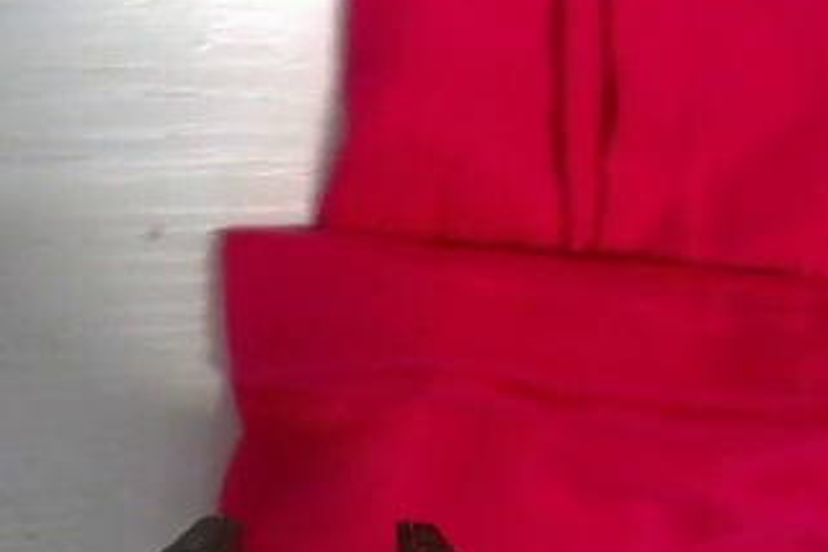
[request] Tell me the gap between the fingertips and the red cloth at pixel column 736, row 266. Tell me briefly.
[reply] About 103 mm.
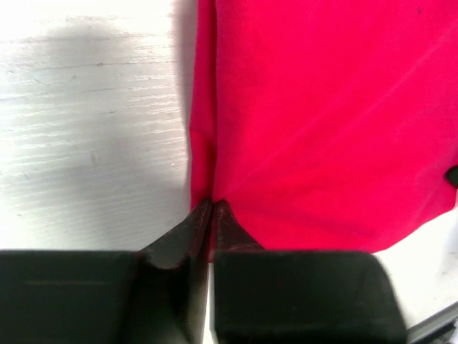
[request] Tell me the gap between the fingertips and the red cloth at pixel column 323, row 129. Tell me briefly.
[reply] About 74 mm.
